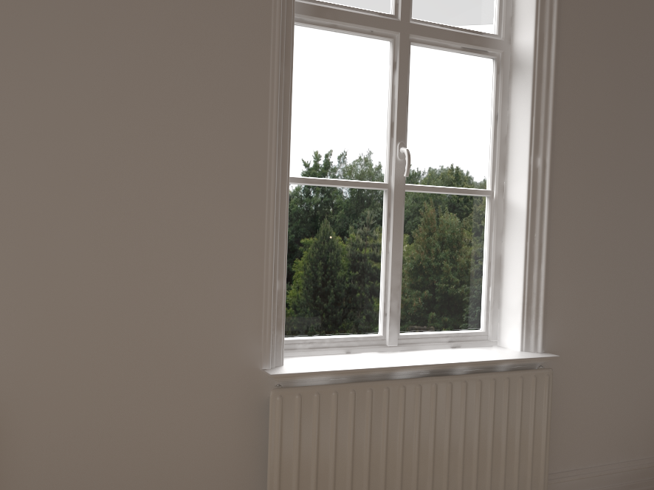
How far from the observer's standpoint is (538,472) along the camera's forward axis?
104 inches

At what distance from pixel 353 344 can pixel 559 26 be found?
1535mm

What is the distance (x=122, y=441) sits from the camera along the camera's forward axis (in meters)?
2.01

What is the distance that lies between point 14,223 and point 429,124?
5.34 ft

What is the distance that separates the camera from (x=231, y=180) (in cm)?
213

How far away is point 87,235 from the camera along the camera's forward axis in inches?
76.4

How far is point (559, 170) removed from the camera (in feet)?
8.99

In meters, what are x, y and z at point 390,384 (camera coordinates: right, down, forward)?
(0.22, 0.50, 2.33)

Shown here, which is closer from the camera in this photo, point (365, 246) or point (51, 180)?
point (51, 180)

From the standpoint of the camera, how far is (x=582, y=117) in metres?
2.78

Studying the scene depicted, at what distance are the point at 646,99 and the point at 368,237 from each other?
4.69ft

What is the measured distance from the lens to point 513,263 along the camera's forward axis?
278 cm

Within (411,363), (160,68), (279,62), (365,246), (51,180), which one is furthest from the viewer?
(365,246)

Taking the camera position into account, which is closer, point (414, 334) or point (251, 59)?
point (251, 59)

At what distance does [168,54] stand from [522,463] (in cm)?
202

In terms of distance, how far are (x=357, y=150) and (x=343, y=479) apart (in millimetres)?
1219

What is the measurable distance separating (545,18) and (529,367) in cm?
142

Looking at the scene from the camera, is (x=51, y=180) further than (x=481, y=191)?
No

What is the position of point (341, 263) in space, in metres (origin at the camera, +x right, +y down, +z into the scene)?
(0.06, 0.07, 2.55)

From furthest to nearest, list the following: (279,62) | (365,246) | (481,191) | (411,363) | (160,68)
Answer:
1. (481,191)
2. (365,246)
3. (411,363)
4. (279,62)
5. (160,68)

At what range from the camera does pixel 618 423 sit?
9.65 feet

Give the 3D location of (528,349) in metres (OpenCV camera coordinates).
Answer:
(0.83, 0.43, 2.73)

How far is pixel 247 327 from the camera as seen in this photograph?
7.13 ft
